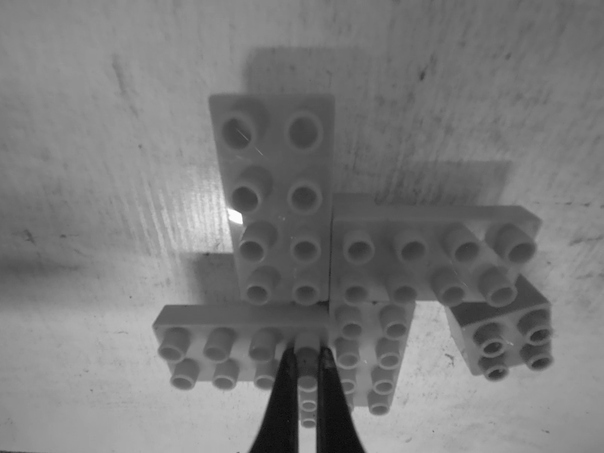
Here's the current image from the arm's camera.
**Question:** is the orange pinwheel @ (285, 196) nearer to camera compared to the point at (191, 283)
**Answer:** Yes.

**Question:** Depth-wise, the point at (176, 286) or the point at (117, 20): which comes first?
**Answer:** The point at (117, 20).

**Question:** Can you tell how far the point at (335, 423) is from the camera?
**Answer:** 7 centimeters.

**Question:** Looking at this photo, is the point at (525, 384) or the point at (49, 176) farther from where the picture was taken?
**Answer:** The point at (525, 384).

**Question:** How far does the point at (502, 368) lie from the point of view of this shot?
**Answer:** 10 centimeters.

